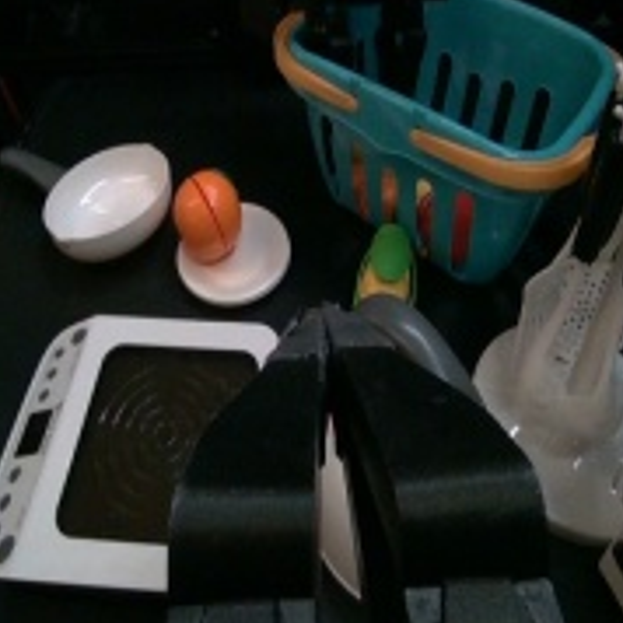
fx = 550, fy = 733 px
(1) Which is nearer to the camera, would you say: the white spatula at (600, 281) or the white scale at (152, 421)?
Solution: the white spatula
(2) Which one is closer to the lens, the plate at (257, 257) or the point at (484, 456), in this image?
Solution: the point at (484, 456)
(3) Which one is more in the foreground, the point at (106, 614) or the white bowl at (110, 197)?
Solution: the point at (106, 614)
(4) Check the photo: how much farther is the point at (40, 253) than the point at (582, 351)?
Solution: about 24.6 cm
